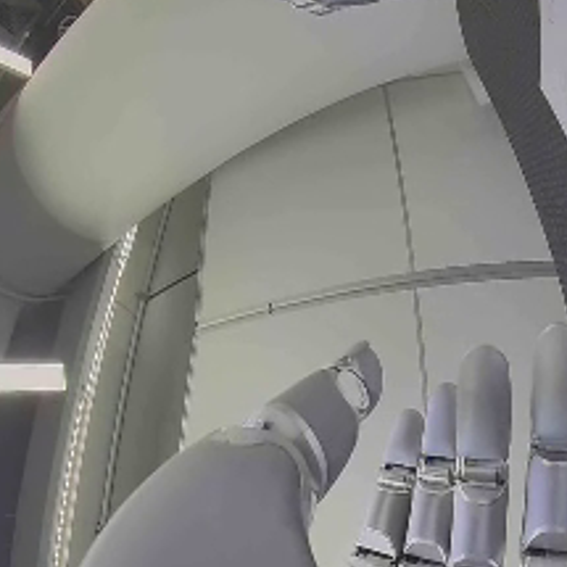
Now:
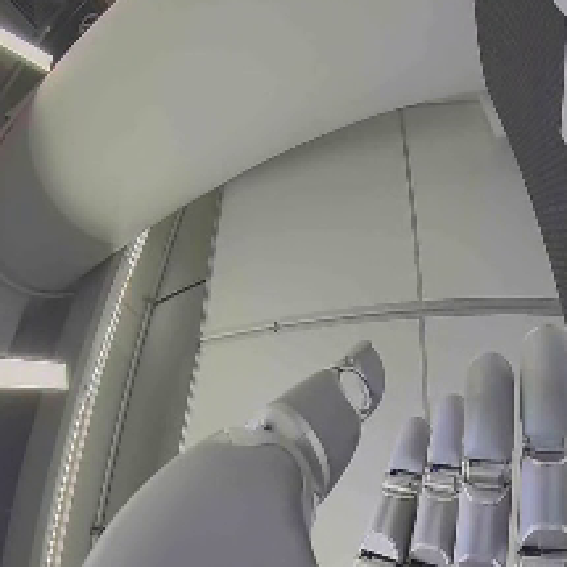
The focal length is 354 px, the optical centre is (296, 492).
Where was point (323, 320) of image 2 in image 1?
[317, 298]
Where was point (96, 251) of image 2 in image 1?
[86, 251]
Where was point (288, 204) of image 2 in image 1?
[277, 187]
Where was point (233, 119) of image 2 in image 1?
[217, 107]
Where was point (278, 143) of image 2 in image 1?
[263, 127]
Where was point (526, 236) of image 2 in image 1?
[514, 200]
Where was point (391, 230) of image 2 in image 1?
[380, 205]
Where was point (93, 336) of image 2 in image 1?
[88, 335]
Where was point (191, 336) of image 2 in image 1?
[186, 327]
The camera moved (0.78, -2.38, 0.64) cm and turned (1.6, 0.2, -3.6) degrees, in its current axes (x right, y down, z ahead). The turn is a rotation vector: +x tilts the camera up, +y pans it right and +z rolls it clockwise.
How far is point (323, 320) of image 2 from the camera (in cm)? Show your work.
Match in image 1: (317, 298)
Lens distortion: too large to triangulate
Depth by eye ≈ 112.2 cm
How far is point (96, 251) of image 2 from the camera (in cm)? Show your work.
Match in image 1: (86, 251)
Lens distortion: too large to triangulate
Depth by eye ≈ 136.0 cm
